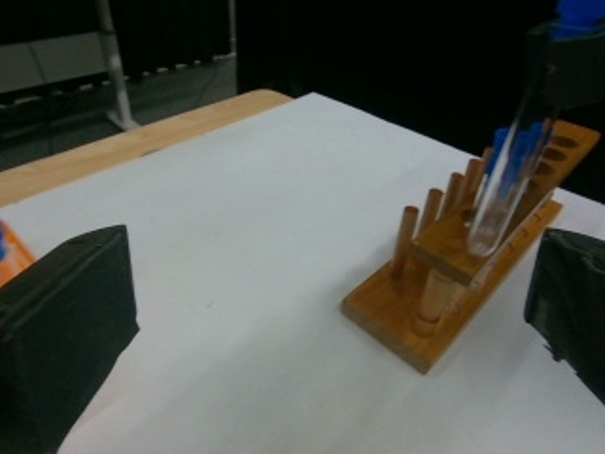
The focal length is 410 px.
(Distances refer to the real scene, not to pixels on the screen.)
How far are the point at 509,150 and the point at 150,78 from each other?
2.425m

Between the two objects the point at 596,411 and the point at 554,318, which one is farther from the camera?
the point at 596,411

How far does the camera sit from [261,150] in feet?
1.476

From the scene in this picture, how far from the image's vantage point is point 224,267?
30.7cm

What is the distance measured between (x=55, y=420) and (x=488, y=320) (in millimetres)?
284

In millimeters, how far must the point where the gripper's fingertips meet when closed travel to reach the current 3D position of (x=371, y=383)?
159

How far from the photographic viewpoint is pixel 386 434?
22.1 cm

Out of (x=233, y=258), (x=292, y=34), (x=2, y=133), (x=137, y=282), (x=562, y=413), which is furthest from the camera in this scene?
(x=2, y=133)

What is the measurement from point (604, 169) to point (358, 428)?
75.4cm

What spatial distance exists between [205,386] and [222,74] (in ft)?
7.865

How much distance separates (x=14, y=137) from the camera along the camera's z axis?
5.407ft

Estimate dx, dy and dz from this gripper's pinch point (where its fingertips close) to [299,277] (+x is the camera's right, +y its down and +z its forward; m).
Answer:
(-0.009, 0.030, 0.193)

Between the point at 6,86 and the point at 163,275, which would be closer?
the point at 163,275

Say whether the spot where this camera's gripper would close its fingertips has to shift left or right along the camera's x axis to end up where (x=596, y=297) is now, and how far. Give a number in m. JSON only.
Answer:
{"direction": "right", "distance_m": 0.043}

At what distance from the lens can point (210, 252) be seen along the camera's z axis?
1.048 ft

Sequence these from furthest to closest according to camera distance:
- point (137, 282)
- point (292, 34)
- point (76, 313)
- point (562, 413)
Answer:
point (292, 34)
point (137, 282)
point (562, 413)
point (76, 313)

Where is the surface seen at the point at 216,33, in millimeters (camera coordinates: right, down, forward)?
(-513, -1154, 2424)

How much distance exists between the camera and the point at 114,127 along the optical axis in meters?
1.784

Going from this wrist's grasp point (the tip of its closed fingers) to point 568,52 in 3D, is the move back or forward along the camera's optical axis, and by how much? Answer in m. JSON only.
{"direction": "forward", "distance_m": 0.025}

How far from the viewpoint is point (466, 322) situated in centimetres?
27.2

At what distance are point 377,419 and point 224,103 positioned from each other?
0.488m

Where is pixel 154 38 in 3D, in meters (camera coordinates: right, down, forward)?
(-0.792, -1.003, 2.159)

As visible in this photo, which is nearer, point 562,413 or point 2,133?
point 562,413

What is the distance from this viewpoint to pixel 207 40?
7.902 ft

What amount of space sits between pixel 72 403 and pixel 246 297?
0.222m

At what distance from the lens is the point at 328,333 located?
0.881ft

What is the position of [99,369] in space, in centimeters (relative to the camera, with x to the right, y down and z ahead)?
(-3.7, 2.6, 7.2)
